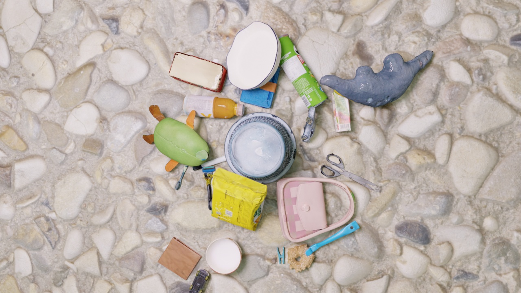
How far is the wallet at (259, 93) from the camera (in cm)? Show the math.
Opposite edges: (278, 67), (268, 108)
Actual span across the view: about 13.1 cm
Apparent span = sqrt((278 - 268)^2 + (108 - 67)^2) = 42 px
Focal length: about 370 px
Distance = focal length * actual span / apparent span = 370 * 13.1 / 42 = 115.4 cm
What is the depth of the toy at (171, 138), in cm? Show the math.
Opposite edges: (142, 138), (202, 138)
Actual span across the view: about 18.8 cm
Apparent span = 202 - 142 = 60 px
Distance = focal length * actual span / apparent span = 370 * 18.8 / 60 = 115.9 cm
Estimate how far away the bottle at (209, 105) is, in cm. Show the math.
Opposite edges: (183, 104), (244, 109)
Actual span across the view: about 19.2 cm
Apparent span = sqrt((244 - 183)^2 + (109 - 104)^2) = 61 px
Distance = focal length * actual span / apparent span = 370 * 19.2 / 61 = 116.5 cm
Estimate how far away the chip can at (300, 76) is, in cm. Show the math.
Opposite edges: (279, 38), (321, 103)
Actual span across the view: about 23.5 cm
Apparent span = sqrt((321 - 279)^2 + (103 - 38)^2) = 77 px
Distance = focal length * actual span / apparent span = 370 * 23.5 / 77 = 112.9 cm
